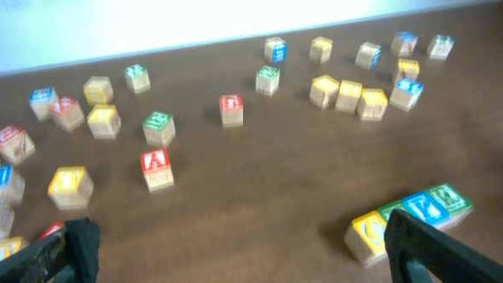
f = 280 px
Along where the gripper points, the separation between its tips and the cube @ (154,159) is 19.8 cm.
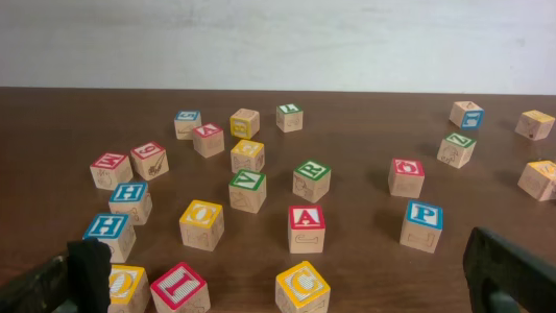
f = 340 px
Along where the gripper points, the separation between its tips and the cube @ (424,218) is 16.8 cm.
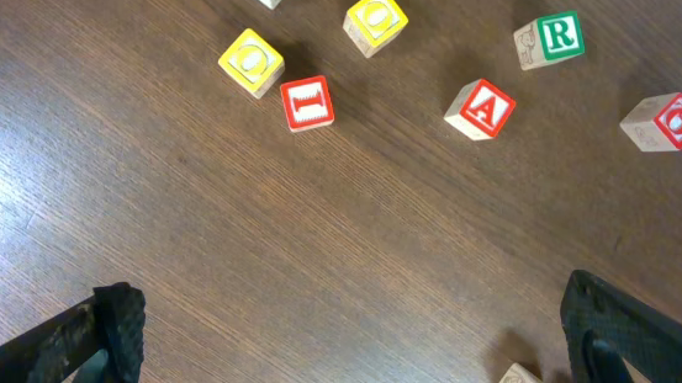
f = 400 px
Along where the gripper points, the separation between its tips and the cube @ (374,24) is 20.3 cm.
